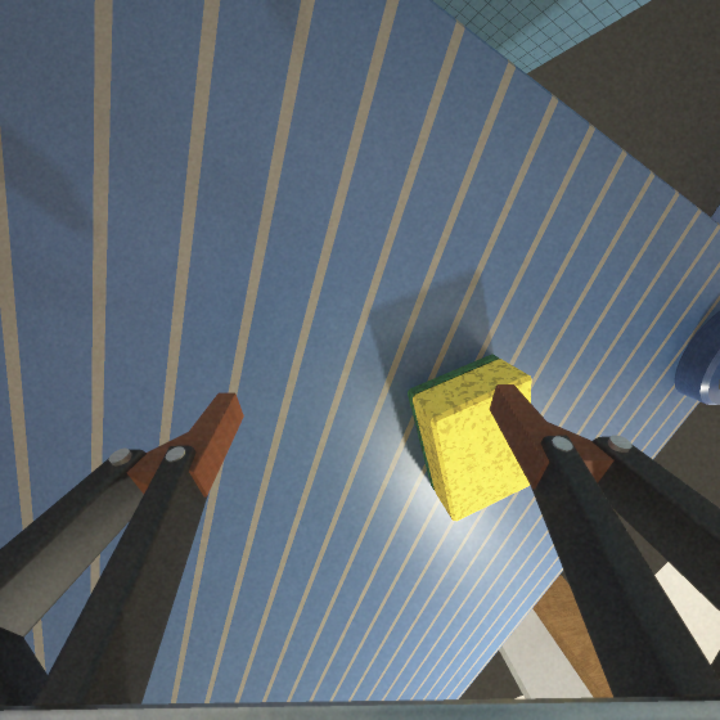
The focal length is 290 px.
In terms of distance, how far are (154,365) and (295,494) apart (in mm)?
110

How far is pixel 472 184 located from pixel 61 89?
149mm

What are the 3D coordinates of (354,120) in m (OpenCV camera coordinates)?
(-0.002, -0.092, 0.111)

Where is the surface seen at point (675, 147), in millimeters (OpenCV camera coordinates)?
(1168, -787, 1069)

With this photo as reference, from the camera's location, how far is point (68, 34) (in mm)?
84

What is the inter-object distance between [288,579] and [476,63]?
0.313 m

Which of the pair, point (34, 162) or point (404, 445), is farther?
point (404, 445)

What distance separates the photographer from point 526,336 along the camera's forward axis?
18.0 cm

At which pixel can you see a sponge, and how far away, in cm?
[467, 436], 15.6 cm

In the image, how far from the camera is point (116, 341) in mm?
119

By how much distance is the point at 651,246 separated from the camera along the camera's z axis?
0.178m

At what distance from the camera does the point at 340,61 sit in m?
0.103

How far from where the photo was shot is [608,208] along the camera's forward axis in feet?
0.520

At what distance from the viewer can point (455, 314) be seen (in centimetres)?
15.9

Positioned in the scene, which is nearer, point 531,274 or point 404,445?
point 531,274

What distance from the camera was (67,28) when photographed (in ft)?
0.274

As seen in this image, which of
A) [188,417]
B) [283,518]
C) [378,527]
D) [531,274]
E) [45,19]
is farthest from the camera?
[378,527]

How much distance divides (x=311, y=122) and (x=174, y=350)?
0.352 ft
